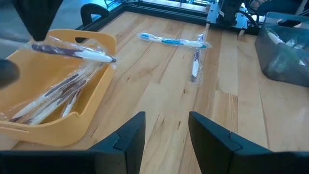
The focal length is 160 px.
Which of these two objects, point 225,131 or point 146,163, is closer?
point 225,131

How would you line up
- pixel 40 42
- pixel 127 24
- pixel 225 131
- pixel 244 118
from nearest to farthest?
pixel 225 131, pixel 40 42, pixel 244 118, pixel 127 24

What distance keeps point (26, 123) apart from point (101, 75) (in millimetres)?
136

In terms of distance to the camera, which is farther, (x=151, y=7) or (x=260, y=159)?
(x=151, y=7)

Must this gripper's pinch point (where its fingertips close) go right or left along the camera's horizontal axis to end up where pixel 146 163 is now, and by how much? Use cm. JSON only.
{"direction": "left", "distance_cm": 2.3}

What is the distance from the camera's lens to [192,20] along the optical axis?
1.741ft

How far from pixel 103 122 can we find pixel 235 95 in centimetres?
25.5

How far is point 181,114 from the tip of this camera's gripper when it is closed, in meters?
0.17

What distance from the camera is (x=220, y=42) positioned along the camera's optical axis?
1.485 ft

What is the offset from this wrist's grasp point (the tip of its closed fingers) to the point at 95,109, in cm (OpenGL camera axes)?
(-10.6, -1.5, -13.8)

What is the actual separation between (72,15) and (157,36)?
2.76 metres

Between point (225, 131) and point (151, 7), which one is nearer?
point (225, 131)

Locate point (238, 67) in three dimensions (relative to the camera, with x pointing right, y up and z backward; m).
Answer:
(0.196, 0.049, -0.371)

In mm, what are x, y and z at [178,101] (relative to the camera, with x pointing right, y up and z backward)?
(42, -24, -293)

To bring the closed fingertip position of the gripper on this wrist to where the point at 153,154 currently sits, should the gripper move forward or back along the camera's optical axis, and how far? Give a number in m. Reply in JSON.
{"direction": "forward", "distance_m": 0.114}

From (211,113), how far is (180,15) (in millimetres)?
397

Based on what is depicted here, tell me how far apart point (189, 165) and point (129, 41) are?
13.64 inches

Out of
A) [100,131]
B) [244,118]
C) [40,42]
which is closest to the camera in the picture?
[40,42]

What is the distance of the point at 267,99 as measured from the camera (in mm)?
305

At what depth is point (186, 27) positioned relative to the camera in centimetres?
51.0

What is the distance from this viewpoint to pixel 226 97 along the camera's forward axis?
0.30 meters

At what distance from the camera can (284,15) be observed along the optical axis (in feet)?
1.42

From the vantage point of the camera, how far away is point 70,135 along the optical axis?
0.656 ft

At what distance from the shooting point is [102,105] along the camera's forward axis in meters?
0.28

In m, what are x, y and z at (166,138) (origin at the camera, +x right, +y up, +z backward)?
(0.017, -0.077, -0.240)

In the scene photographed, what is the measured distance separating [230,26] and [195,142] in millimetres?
504

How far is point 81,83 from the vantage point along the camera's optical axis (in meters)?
0.27
